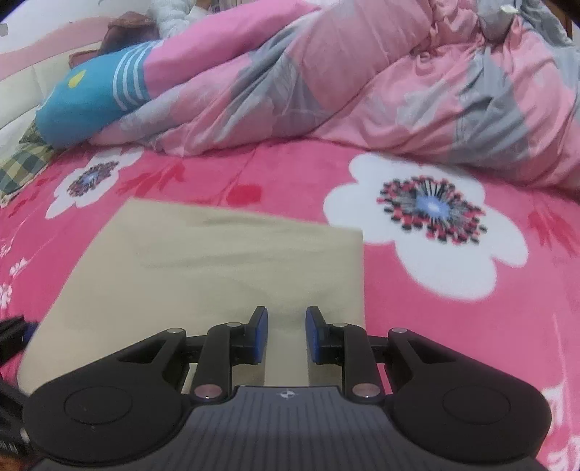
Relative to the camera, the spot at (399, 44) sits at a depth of 31.7 cm.
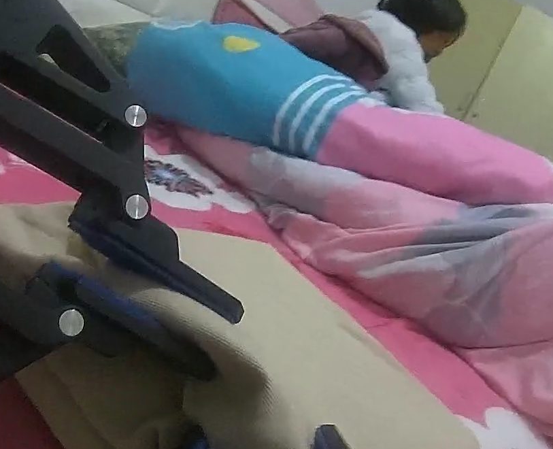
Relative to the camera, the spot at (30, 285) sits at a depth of 11.9 cm.
